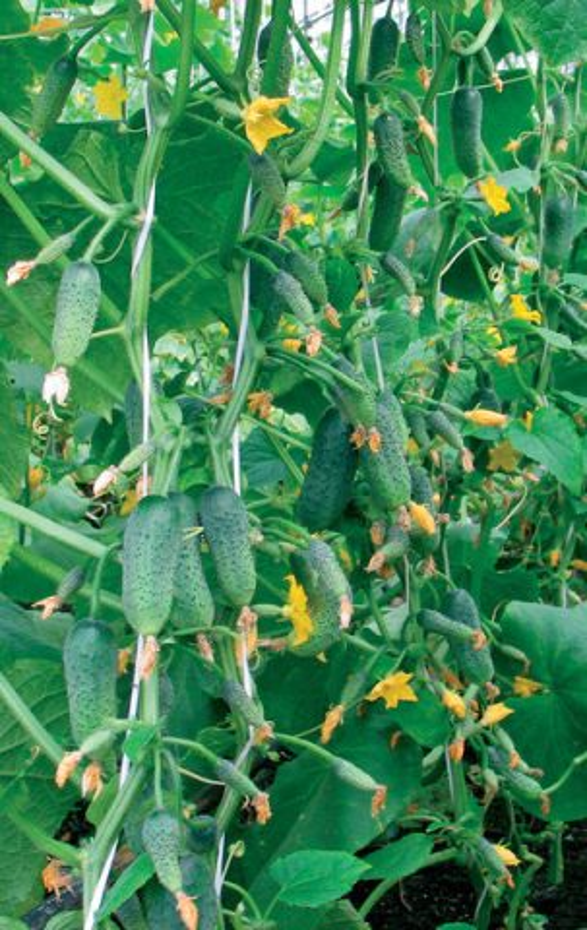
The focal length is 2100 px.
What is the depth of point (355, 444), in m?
1.695
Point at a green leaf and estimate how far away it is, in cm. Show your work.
Location: (316, 876)
Edge pixels: (276, 880), (367, 868)
Apparent span = sqrt((367 - 276)^2 + (880 - 868)^2) = 92 px
Physical span: about 6.5 cm
Depth = focal length * physical span / apparent span = 2100 * 6.5 / 92 = 148.4 cm
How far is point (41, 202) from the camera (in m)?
2.108
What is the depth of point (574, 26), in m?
1.565
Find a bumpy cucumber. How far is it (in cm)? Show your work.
Location: (150, 562)
Edge pixels: (144, 634), (155, 495)
Apparent span = sqrt((155 - 144)^2 + (634 - 495)^2) = 139 px
Physical span: about 9.3 cm
Depth = focal length * physical span / apparent span = 2100 * 9.3 / 139 = 140.5 cm
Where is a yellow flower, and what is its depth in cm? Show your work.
Location: (299, 611)
Edge pixels: (291, 576), (303, 642)
Apparent span = sqrt((303 - 291)^2 + (642 - 576)^2) = 67 px
Physical span: about 5.1 cm
Depth = focal length * physical span / apparent span = 2100 * 5.1 / 67 = 159.9 cm
